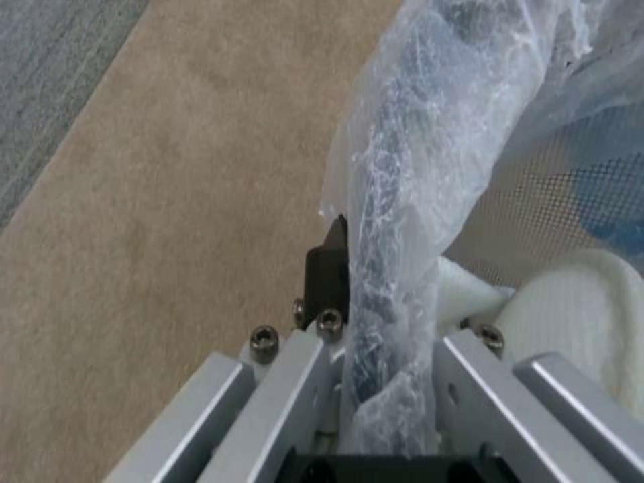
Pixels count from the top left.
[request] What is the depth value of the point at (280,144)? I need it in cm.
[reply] 50.9
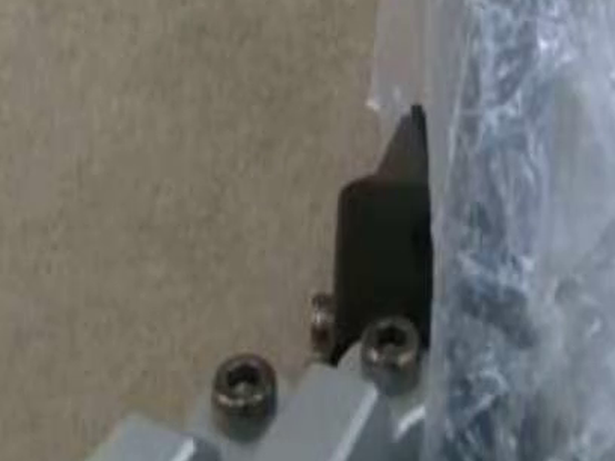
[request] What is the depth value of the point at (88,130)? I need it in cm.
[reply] 41.6
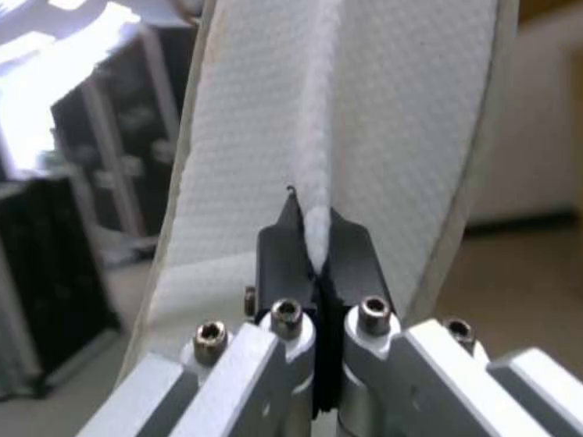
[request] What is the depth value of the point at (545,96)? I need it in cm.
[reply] 134.7
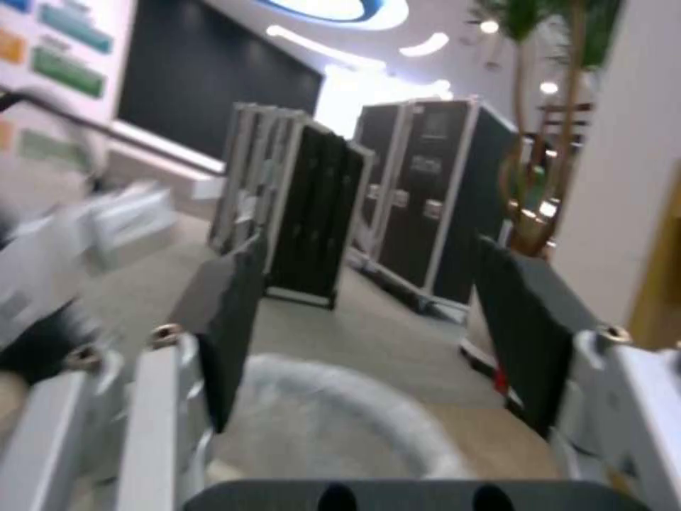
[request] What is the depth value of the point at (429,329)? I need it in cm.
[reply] 214.9
